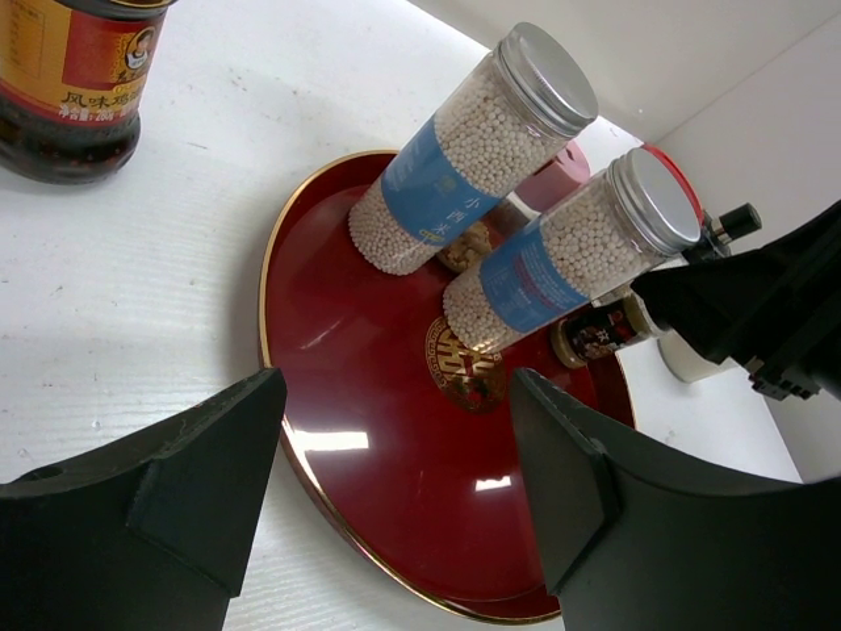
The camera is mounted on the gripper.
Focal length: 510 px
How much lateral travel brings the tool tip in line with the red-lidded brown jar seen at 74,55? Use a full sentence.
The lateral shift required before the jaws line up with the red-lidded brown jar seen at 74,55 is 11.3 cm to the left.
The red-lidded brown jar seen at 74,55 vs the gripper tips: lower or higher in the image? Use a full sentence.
In the image, the red-lidded brown jar seen at 74,55 appears higher than the gripper tips.
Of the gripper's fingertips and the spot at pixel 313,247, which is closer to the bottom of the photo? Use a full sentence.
The gripper's fingertips are nearer the bottom of the photo than the spot at pixel 313,247.
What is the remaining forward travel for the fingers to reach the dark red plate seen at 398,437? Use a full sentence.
Only counting the approach direction, the dark red plate seen at 398,437 is forward of the fingertip plane by 4.9 cm.
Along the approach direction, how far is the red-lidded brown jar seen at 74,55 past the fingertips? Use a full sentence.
Projected onto the approach axis, the distance from the fingertips to the red-lidded brown jar seen at 74,55 comes to 10.2 cm.
